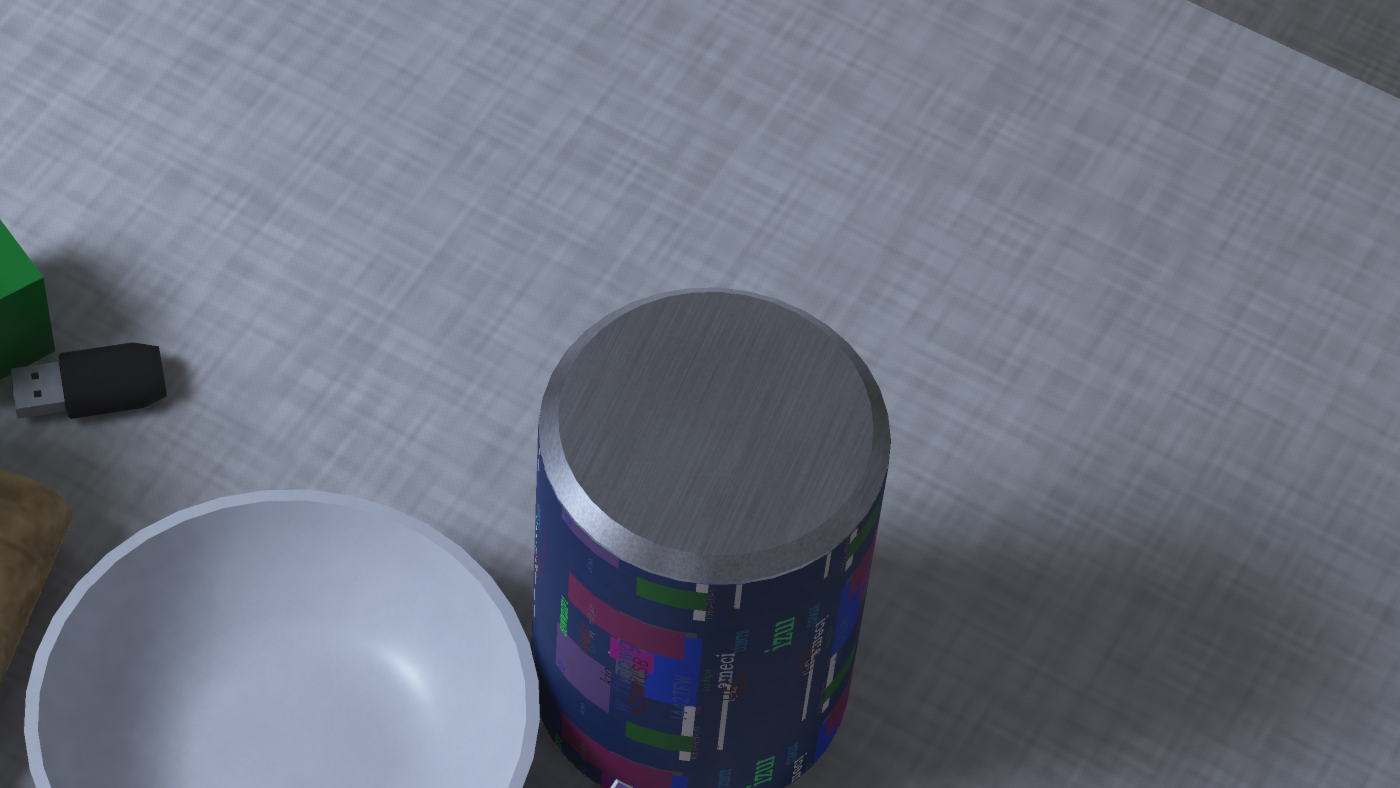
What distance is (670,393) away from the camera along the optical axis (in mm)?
784

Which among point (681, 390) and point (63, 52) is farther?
point (63, 52)

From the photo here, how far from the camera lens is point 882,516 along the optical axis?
0.900 m

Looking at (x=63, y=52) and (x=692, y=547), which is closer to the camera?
(x=692, y=547)

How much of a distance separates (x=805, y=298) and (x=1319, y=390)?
13.0cm

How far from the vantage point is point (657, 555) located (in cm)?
76.3

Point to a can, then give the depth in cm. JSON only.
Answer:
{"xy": [703, 540], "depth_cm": 76.4}

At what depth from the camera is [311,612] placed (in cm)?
86.7

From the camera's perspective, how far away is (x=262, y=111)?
3.145ft

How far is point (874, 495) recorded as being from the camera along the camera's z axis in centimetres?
77.7

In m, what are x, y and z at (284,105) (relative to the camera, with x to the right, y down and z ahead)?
(-0.107, -0.074, 0.960)

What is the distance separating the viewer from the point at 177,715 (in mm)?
855

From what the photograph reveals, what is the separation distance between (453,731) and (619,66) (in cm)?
20.6

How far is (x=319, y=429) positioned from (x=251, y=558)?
2.06 inches

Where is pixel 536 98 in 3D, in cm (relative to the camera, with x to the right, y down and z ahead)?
(-4.2, -7.6, 96.6)

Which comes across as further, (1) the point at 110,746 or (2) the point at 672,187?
(2) the point at 672,187

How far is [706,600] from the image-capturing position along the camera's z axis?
769 mm

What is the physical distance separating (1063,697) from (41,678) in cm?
23.6
